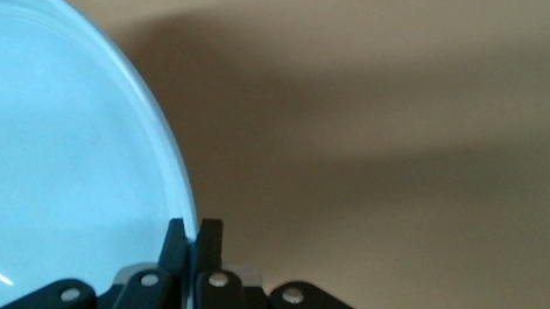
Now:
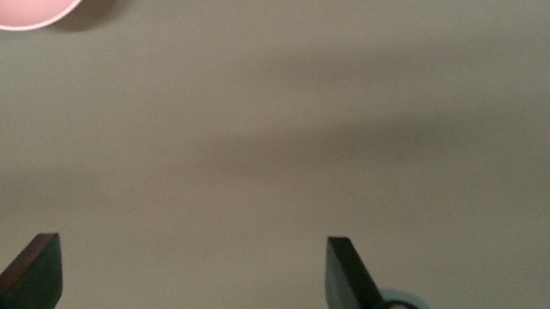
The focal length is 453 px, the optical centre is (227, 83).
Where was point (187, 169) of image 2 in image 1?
[494, 126]
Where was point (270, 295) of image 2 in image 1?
out of view
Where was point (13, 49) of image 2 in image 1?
out of view
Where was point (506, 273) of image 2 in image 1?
out of view
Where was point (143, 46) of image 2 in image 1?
out of view
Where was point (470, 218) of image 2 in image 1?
out of view
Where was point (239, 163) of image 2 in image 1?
out of view
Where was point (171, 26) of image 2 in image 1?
out of view
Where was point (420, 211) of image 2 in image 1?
out of view
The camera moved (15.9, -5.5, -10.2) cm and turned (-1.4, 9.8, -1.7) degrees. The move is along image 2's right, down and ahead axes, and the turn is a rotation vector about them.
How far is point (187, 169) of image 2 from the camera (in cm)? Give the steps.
Same point in image 1: (494, 126)
Lens distortion: small
Corrected for the turn = (494, 126) rotated by (1.4, -9.8, 1.7) degrees = (397, 118)
Disparity in x = 397 - 187 = 210 px
Pixels from centre = 397 - 227 = 170 px
Depth = (focal length * move right - pixels from centre * move ahead) / disparity = (453 * 15.9 - 170 * (-10.2)) / 210 = (7202.7 - (-1734)) / 210 = 8936.7 / 210 = 42.6 cm
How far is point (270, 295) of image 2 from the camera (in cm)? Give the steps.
Same point in image 1: out of view, so can't triangulate
Depth by eye: about 44.0 cm
